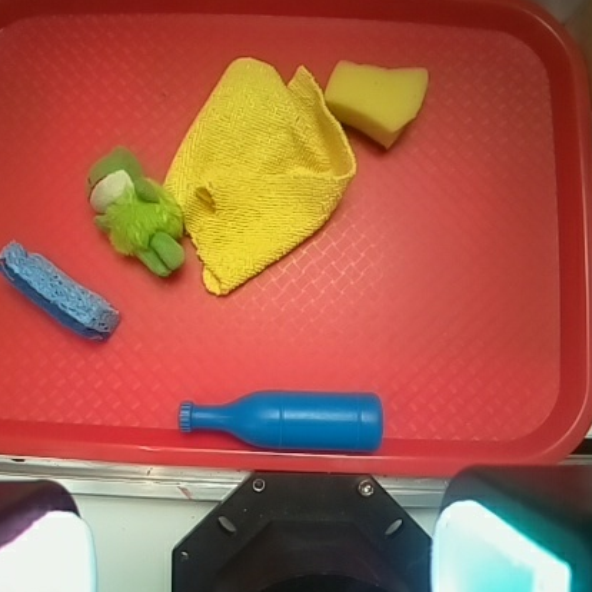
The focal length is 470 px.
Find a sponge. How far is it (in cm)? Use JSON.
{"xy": [69, 302], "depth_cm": 25.8}
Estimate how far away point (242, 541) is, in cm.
25.5
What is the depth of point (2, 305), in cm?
28.7
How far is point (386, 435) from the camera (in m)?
0.28
